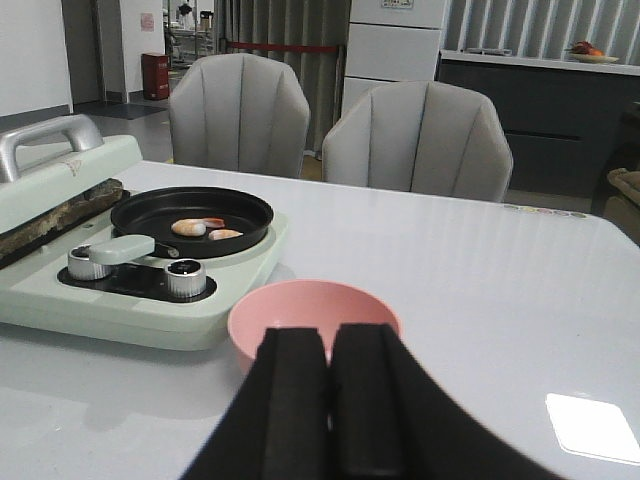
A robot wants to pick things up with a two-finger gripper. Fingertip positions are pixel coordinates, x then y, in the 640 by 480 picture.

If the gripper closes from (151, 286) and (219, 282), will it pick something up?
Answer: Yes

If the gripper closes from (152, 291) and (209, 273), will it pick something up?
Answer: Yes

